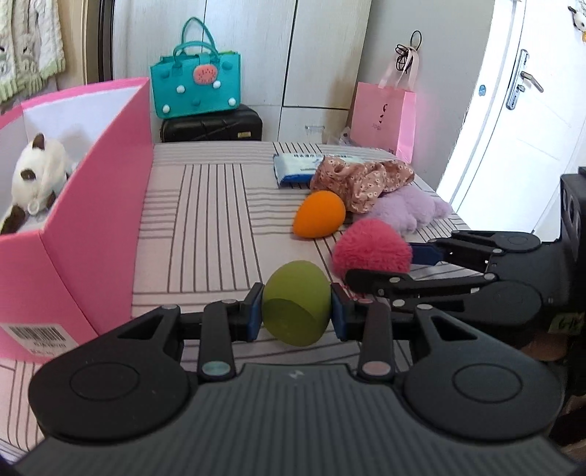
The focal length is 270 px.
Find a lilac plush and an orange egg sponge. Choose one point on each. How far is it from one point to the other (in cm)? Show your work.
Lilac plush: pixel (407, 209), depth ~ 25.5 cm
Orange egg sponge: pixel (320, 215), depth ~ 23.7 cm
Offset in the image plane ~ 9.0 cm
Depth offset = 25.5 - 23.7 = 1.8 cm
Total distance = sqrt(offset in the image plane**2 + depth offset**2) = sqrt(9.0**2 + 1.8**2) = 9.2 cm
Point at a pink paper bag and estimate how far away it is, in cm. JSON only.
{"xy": [383, 118], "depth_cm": 89.6}
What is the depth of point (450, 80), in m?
0.652
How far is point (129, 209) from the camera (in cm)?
19.1
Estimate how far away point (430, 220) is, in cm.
26.6
